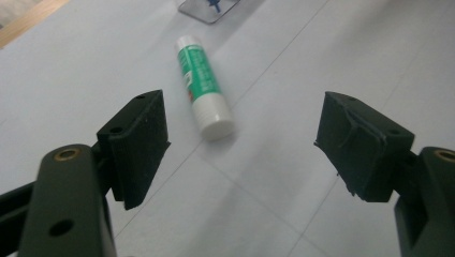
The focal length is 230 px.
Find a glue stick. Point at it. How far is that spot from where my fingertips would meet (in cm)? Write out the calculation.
Where the fingertips would meet: at (237, 118), depth ≈ 10.8 cm
Glue stick: at (210, 109), depth ≈ 16.2 cm
Ahead = object depth - fingertip depth = 16.2 - 10.8 = 5.4 cm
Right of the fingertips ≈ -1.6 cm
Down from the fingertips ≈ -0.9 cm
Total distance = √(ahead² + right² + down²) = √(5.4² + (-1.6)² + (-0.9)²) = 5.7 cm
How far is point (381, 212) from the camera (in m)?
0.137
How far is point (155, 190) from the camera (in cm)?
16.7
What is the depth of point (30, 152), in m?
0.202
